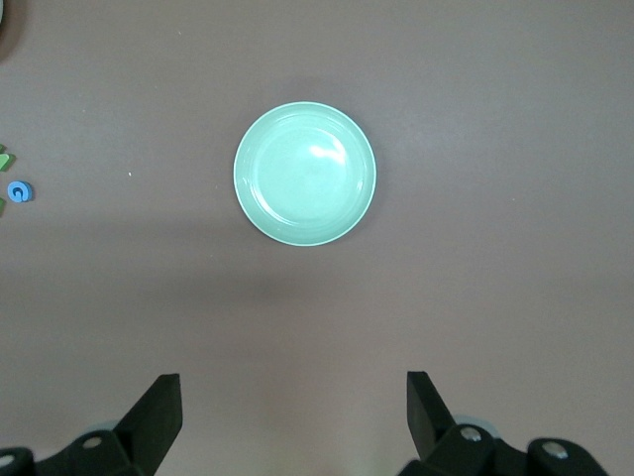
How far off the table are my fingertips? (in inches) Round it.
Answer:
I'd estimate 16 in.
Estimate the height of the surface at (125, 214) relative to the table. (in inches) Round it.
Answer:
Its height is 0 in.
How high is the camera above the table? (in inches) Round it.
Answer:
It's 22 in up.
